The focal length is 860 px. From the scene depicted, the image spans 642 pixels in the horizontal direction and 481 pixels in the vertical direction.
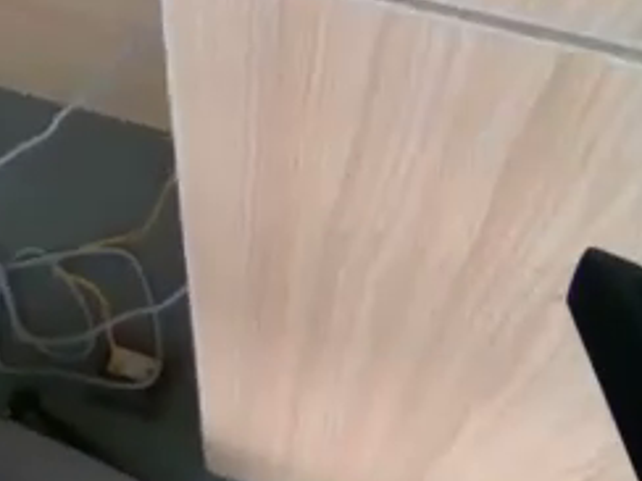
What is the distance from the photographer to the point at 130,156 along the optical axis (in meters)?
1.215

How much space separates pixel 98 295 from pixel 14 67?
1.212ft

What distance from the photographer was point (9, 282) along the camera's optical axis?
1.129 meters

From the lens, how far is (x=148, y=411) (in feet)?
3.389

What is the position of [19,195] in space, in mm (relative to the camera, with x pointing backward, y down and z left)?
(-1190, -65, 433)

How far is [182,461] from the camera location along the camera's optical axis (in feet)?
3.302

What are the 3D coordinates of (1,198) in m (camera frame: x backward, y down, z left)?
(-1.187, -0.062, 0.460)

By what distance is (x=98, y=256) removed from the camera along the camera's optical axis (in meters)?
1.151

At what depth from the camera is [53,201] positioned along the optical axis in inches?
46.71

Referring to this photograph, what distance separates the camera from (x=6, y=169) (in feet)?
3.961

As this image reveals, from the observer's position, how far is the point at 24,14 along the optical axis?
110.9 cm

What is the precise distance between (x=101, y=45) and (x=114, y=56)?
22 mm

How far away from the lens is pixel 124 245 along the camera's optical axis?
1.159 metres

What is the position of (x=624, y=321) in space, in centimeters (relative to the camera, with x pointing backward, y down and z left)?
(-11.7, 1.1, -3.8)
